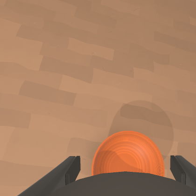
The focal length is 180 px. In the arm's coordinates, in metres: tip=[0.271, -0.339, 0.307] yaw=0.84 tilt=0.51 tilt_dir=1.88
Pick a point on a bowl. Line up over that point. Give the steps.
Bowl: at (128, 155)
Where the gripper would land: (89, 162)
Error right in the image ≈ 0.081 m
Error up in the image ≈ 0.015 m
Image right, in the arm's axes = (cos(yaw), sin(yaw)) = (cos(0.84), sin(0.84)) = (0.667, 0.745)
Image up, in the arm's axes = (-sin(yaw), cos(yaw)) = (-0.745, 0.667)
Move = error right × image right + error up × image up = 0.081 × (0.667, 0.745) + 0.015 × (-0.745, 0.667) = (0.043, 0.070) m
Goal = tip + move = (0.271, -0.339) + (0.043, 0.070) = (0.314, -0.269) m
Length of the move = √(0.043² + 0.070²) = 0.082 m
Lined up before moving (within 0.02 m)? 0.082 ≥ 0.02, so no
